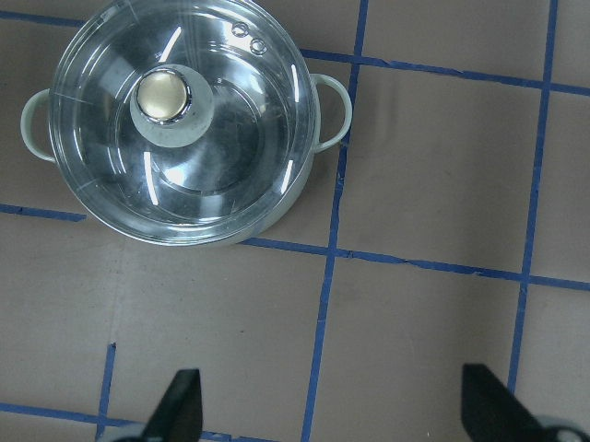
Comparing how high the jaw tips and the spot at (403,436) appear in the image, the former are higher.
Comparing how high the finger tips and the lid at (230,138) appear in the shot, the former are lower.
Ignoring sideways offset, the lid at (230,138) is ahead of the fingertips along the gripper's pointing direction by 336 mm.
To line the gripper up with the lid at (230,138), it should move 87 mm left and 114 mm up.
